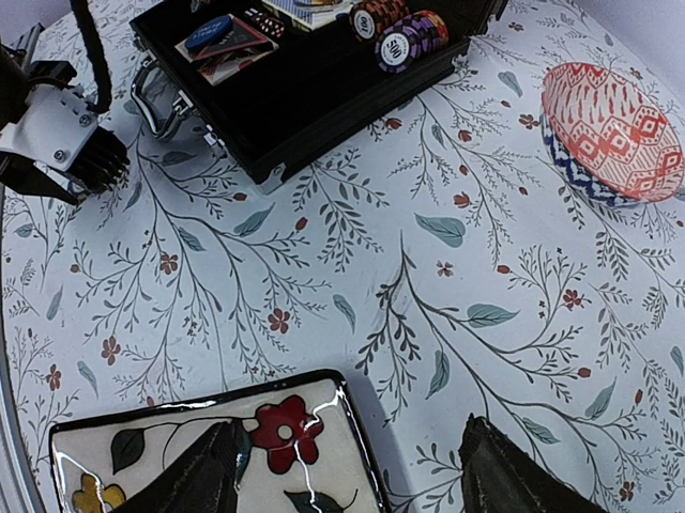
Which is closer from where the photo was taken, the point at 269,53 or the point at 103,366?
the point at 103,366

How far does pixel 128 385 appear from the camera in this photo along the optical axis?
198 millimetres

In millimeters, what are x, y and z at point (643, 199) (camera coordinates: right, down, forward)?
(174, -32, 161)

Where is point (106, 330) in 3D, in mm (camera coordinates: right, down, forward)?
(-164, 53, 212)

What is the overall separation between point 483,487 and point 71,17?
76.1cm

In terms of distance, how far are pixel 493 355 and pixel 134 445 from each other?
21.7cm

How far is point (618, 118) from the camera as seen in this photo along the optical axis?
8.46 inches

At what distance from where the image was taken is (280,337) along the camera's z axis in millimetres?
205

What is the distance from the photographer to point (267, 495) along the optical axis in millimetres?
164

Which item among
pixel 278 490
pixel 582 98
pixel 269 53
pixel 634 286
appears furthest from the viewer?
pixel 269 53

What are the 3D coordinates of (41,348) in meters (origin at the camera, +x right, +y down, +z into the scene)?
(-0.235, 0.073, 0.209)

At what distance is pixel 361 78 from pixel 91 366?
29.1 cm

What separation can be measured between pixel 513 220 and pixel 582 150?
9.0cm

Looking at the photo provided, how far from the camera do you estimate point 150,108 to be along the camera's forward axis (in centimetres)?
27.1

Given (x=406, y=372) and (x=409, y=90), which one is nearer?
(x=406, y=372)

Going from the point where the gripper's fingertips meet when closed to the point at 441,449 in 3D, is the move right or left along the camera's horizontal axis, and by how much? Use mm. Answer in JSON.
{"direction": "right", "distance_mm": 52}

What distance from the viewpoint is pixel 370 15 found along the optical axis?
0.25 m

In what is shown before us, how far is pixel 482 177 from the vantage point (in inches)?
9.20

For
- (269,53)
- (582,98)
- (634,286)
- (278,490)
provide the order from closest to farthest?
(278,490)
(634,286)
(582,98)
(269,53)

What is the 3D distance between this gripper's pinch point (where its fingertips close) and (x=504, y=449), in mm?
43

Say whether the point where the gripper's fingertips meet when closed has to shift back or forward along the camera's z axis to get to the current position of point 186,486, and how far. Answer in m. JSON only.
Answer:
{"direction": "back", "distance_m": 0.033}

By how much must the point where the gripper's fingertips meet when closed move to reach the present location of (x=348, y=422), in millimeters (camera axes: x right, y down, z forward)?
(1, 32, 76)

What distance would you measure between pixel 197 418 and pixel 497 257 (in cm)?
19.9

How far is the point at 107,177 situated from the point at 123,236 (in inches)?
2.82

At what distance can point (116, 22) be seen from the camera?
365 millimetres

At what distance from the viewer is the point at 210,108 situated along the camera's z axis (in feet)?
0.74

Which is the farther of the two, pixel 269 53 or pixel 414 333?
pixel 269 53
